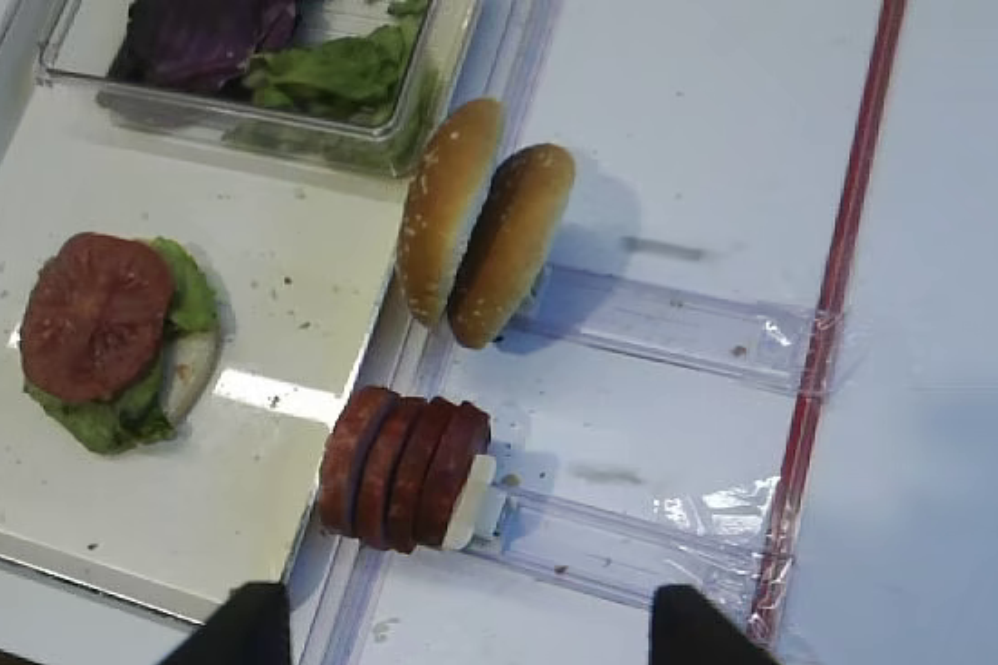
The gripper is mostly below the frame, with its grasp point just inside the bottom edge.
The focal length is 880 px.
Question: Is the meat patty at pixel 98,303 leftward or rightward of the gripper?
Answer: Left.

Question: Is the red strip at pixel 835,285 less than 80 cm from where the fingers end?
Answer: Yes.

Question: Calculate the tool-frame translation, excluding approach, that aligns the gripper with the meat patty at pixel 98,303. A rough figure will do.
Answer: Left: 17 cm / down: 3 cm.

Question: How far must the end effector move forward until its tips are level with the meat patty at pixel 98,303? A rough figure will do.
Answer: 30 cm.

